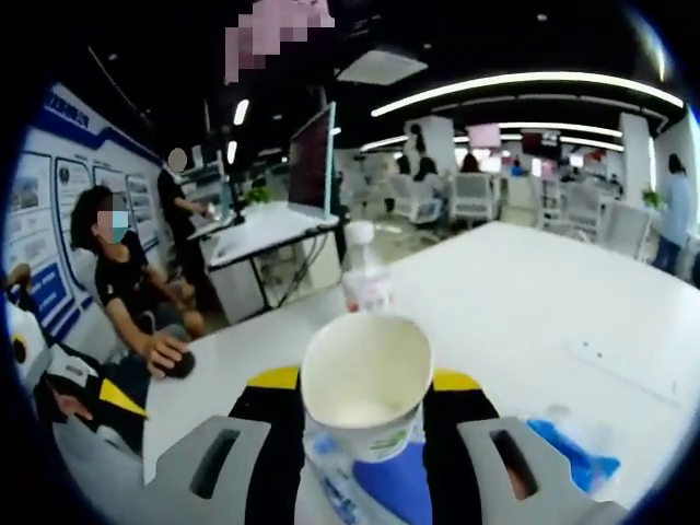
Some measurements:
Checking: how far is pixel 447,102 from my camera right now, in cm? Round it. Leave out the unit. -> 395
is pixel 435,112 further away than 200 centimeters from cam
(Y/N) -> Y
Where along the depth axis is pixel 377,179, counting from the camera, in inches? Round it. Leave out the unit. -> 189
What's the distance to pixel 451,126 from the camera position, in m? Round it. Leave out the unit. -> 4.25
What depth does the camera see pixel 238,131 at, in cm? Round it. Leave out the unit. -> 370
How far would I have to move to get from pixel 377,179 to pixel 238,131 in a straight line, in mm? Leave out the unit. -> 3208
